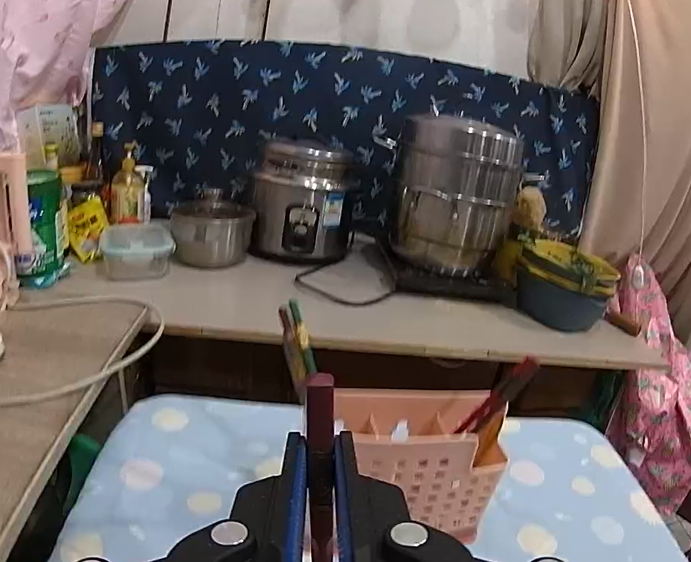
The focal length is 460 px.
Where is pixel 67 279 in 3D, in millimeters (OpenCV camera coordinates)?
(-537, -14, 771)

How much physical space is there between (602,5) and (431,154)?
0.834 m

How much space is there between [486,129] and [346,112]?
1.422 feet

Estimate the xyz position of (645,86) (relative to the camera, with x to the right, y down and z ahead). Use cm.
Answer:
(86.2, -57.7, 102.3)

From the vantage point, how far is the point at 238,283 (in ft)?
2.878

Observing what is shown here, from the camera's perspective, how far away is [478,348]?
0.761m

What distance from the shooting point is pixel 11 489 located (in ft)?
0.942

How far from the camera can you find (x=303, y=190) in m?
0.947

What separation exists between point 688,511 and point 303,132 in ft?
4.784

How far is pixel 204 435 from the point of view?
50.5 cm

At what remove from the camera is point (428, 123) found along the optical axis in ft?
2.923

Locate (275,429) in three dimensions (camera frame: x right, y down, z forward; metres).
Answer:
(-0.085, 0.182, 0.536)

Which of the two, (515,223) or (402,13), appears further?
(402,13)

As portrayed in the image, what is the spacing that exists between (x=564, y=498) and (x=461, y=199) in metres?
0.595

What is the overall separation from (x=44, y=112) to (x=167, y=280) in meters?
0.569

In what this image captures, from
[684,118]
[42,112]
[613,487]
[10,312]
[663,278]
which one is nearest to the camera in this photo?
[613,487]

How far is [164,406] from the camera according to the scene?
54.5 centimetres

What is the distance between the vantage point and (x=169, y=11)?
110.1 centimetres

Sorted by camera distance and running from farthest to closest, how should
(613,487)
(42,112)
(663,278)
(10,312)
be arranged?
(663,278) → (42,112) → (10,312) → (613,487)

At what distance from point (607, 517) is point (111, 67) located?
1441 millimetres

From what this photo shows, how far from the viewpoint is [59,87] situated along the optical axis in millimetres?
927

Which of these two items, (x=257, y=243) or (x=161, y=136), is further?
(x=161, y=136)
